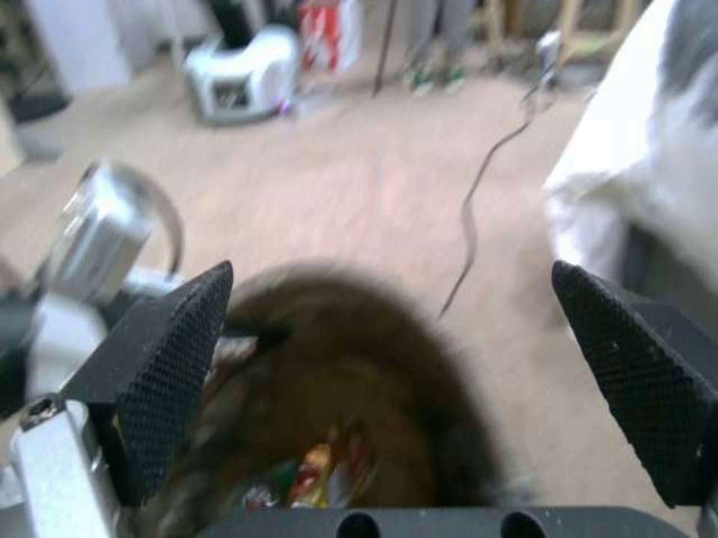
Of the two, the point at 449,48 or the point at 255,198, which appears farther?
the point at 449,48

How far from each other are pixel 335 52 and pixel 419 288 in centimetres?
146.7

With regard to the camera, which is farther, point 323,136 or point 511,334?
point 323,136

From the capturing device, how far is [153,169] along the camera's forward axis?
1.454m

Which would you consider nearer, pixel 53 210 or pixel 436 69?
pixel 53 210

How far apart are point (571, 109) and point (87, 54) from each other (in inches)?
99.99

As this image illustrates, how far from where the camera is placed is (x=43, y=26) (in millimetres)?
1903

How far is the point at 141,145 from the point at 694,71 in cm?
182.7

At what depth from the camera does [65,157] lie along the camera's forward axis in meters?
1.572

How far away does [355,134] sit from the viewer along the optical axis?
152.3 centimetres

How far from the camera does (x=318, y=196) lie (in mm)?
1242

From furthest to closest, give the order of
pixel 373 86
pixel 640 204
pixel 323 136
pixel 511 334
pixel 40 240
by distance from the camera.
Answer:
pixel 373 86 > pixel 323 136 > pixel 40 240 > pixel 511 334 > pixel 640 204

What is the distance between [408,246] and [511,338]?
0.345m

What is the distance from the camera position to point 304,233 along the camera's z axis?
3.640 ft

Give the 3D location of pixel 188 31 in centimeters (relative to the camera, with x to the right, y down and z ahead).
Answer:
(-116.8, -119.5, 244.7)

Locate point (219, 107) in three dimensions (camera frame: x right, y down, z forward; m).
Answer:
(-0.659, -0.557, 1.683)

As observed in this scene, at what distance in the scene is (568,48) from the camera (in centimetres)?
171.5

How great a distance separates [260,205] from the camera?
1.227 metres

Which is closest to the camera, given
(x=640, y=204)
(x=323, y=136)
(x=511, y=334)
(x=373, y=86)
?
(x=640, y=204)

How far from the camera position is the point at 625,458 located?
62.6 centimetres

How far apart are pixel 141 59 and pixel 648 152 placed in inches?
105.59

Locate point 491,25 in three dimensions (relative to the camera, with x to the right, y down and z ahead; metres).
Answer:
(0.749, -1.048, 2.093)

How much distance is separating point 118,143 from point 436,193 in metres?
1.435
